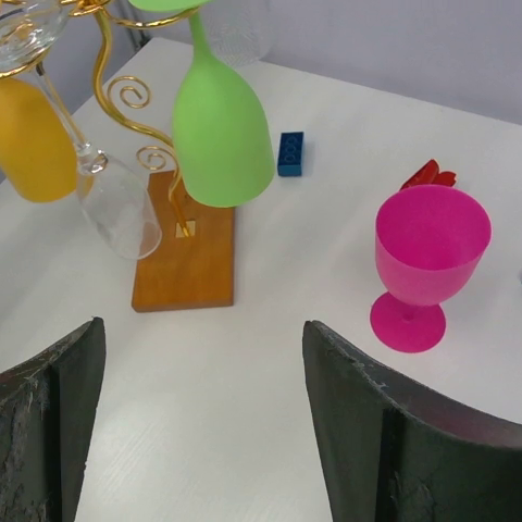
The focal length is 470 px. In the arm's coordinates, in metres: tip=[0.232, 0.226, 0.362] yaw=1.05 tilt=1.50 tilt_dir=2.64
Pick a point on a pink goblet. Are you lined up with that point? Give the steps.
Pink goblet: pixel (431, 220)
Going straight down, the gripper lands at: (287, 506)
Error right in the image ≈ 0.149 m
Error up in the image ≈ 0.191 m
Image right, in the arm's axes = (cos(yaw), sin(yaw)) = (cos(1.05), sin(1.05)) = (0.498, 0.867)
Image up, in the arm's axes = (-sin(yaw), cos(yaw)) = (-0.867, 0.498)
Move = error right × image right + error up × image up = 0.149 × (0.498, 0.867) + 0.191 × (-0.867, 0.498) = (-0.091, 0.224) m
New position = tip + move = (0.232, 0.226) + (-0.091, 0.224) = (0.141, 0.450) m
Length of the move = √((-0.091)² + 0.224²) = 0.242 m
Lined up (within 0.02 m)? 0.242 ≥ 0.02, so no
